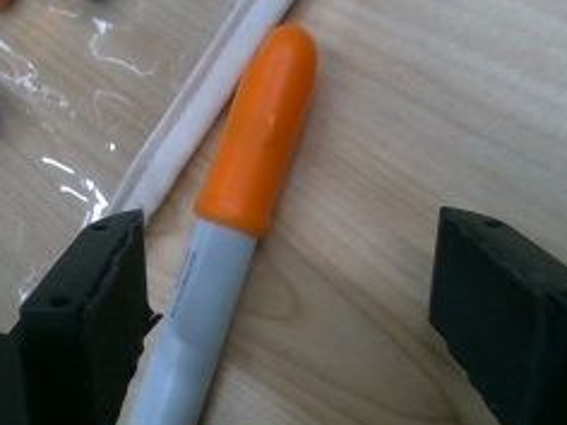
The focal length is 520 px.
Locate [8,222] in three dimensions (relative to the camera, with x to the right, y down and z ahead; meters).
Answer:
(-0.076, 0.003, 0.138)

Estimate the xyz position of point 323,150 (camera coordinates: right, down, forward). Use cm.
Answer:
(0.9, -1.5, 12.6)

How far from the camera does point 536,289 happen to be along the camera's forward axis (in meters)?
0.070

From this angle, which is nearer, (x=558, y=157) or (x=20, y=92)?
(x=558, y=157)

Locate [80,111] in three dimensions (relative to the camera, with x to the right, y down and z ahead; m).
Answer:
(-0.055, -0.027, 0.137)

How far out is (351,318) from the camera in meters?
0.121

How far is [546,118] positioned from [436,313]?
0.049 m

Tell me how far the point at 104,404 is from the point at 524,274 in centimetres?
6.1

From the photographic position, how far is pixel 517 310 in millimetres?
74

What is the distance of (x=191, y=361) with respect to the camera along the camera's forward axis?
113 millimetres

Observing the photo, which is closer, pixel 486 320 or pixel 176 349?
pixel 486 320

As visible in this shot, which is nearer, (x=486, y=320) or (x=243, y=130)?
(x=486, y=320)

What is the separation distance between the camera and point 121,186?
12.5 centimetres

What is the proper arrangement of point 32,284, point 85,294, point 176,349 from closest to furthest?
point 85,294 → point 176,349 → point 32,284

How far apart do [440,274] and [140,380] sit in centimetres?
7.9

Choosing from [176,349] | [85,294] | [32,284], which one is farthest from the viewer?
[32,284]

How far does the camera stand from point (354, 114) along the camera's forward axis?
0.126m

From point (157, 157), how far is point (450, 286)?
2.87 inches

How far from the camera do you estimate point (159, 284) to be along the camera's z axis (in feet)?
0.426

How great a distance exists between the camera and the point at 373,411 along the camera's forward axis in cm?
11.8

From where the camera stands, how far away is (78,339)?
2.54 inches

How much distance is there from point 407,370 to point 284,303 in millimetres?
31

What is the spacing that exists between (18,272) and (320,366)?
3.30 inches
